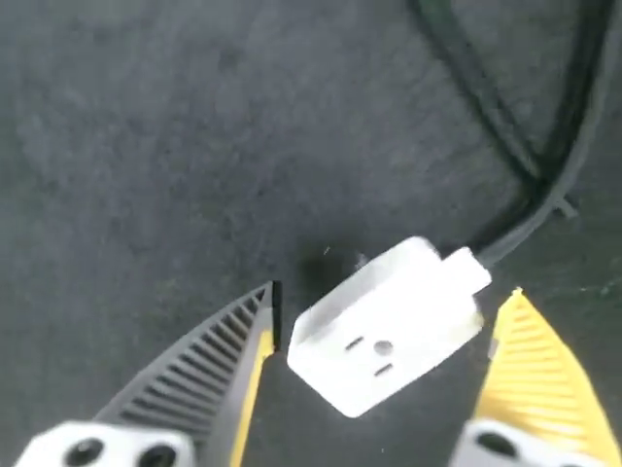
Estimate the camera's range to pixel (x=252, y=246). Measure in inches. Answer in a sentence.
Pixel (x=252, y=246) sits 4.9 in from the camera.
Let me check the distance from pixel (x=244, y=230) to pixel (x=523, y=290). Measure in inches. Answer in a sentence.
Between pixel (x=244, y=230) and pixel (x=523, y=290), the distance is 3.2 in.
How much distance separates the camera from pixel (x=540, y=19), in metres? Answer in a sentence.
Pixel (x=540, y=19) appears at a camera distance of 0.090 m.
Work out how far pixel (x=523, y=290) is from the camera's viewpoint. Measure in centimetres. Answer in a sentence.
The z-distance from the camera to pixel (x=523, y=290) is 12.6 cm.
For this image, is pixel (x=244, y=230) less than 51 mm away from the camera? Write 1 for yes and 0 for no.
0
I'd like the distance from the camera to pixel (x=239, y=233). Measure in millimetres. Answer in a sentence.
From the viewpoint of this photo, pixel (x=239, y=233) is 123 mm away.
